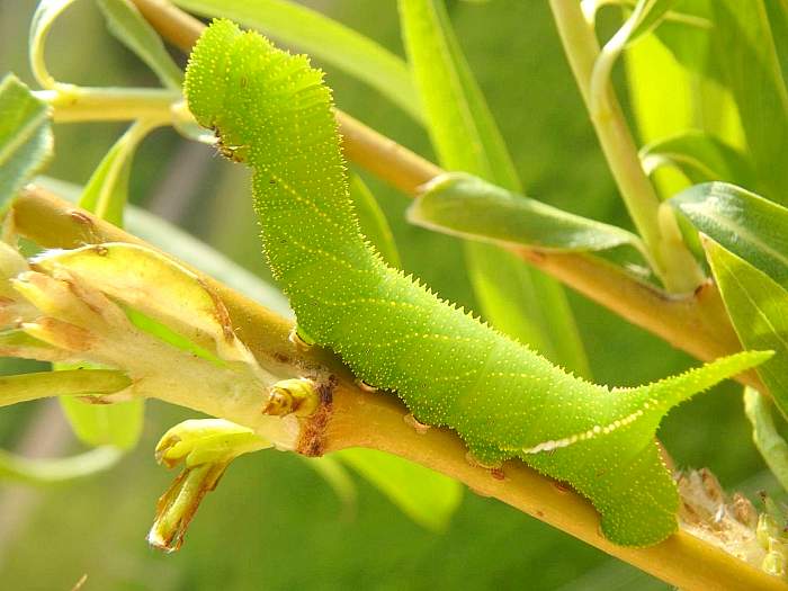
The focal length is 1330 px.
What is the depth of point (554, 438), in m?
0.10
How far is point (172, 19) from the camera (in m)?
0.13
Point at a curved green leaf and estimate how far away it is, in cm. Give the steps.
Pixel: (509, 217)
Edges: (417, 197), (642, 244)
Span in the image = sqrt((642 - 417)^2 + (244 - 197)^2) = 230 px
True span ≈ 2.1 cm
Distance = focal length * true span / span in the image = 1330 * 2.1 / 230 = 12.1 cm
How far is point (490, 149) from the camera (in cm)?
14.6
